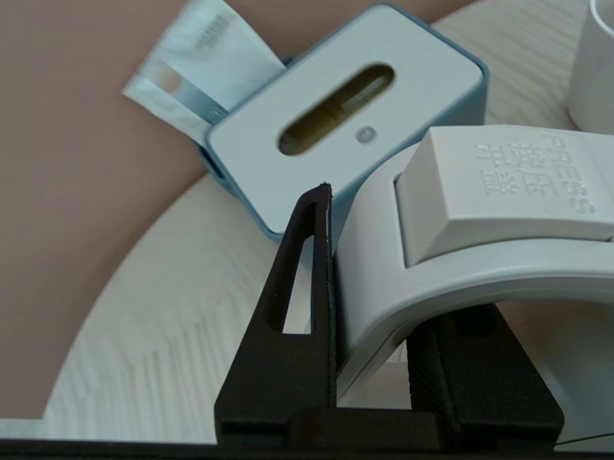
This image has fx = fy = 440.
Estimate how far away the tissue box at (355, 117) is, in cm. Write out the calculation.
Physical size ≈ 17.4 cm
Endpoints: (246, 206), (450, 41)
Size in the image = √((450 − 246)² + (206 − 41)²) = 262 px
Depth = focal length × physical size / size in the image = 440 × 17.4 / 262 = 29.2 cm
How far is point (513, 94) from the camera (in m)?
0.364
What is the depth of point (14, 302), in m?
0.436
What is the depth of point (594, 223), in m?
0.072
